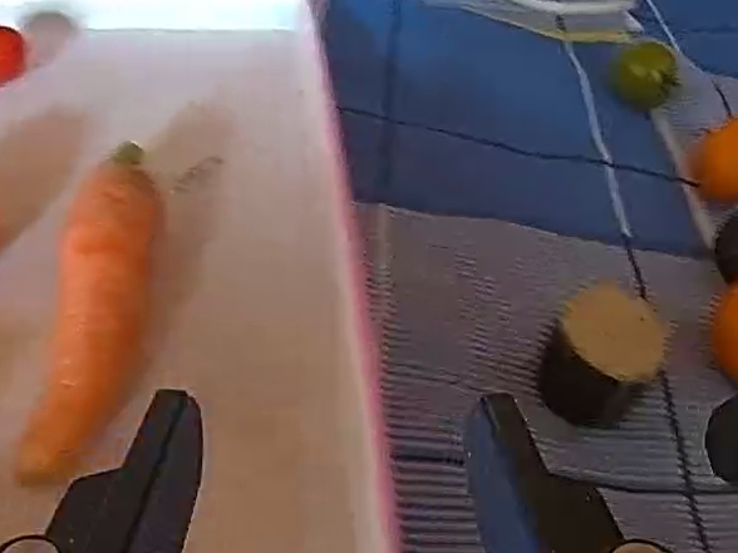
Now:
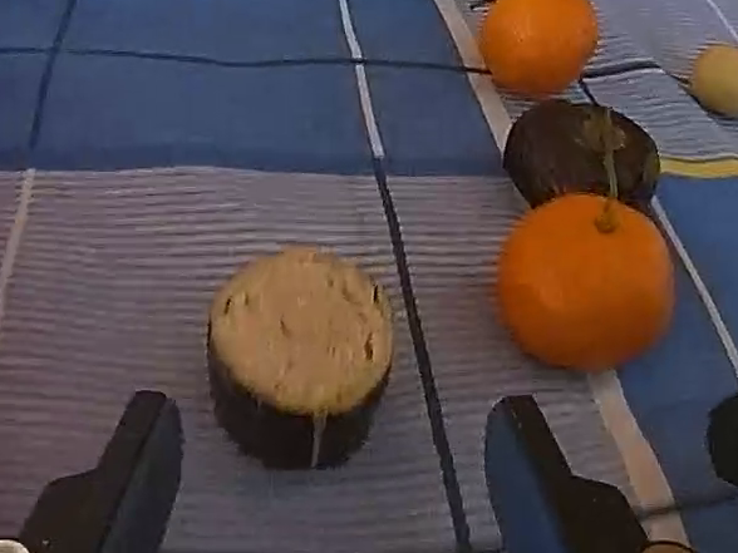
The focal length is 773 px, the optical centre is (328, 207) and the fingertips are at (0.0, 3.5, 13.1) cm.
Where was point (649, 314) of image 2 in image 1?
out of view
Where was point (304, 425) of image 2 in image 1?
[608, 397]
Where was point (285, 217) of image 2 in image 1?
[571, 267]
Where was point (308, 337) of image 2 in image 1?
[622, 341]
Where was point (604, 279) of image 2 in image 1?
out of view
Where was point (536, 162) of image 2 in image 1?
[737, 253]
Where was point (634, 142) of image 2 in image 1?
out of view
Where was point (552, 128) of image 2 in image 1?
out of view
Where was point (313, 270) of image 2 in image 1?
[621, 300]
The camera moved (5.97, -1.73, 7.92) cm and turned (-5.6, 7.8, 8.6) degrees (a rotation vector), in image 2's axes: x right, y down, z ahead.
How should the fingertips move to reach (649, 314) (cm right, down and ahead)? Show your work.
Same point in image 1: out of view, so can't triangulate
Estimated depth ≈ 15.4 cm
Right of the camera ≈ 6.9 cm
Down from the camera ≈ 2.3 cm
Offset = (right, down, depth) - fingertips = (6.9, 2.3, 15.4) - (0.0, 3.5, 13.1) = (6.9, -1.2, 2.3) cm
Would closing now pinch that exact spot? no
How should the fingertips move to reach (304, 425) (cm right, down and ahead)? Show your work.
Same point in image 1: (608, 397)
Lens distortion: too large to triangulate
Estimated depth ≈ 13.0 cm
Right of the camera = (x - centre x) · depth / focal length = (304 - 328) · 13.0 / 773 = -0.4 cm
Down from the camera = (y - centre y) · depth / focal length = (425 - 207) · 13.0 / 773 = 3.7 cm
Offset = (right, down, depth) - fingertips = (-0.4, 3.7, 13.0) - (0.0, 3.5, 13.1) = (-0.4, 0.2, -0.1) cm
Would closing now pinch that exact spot? yes
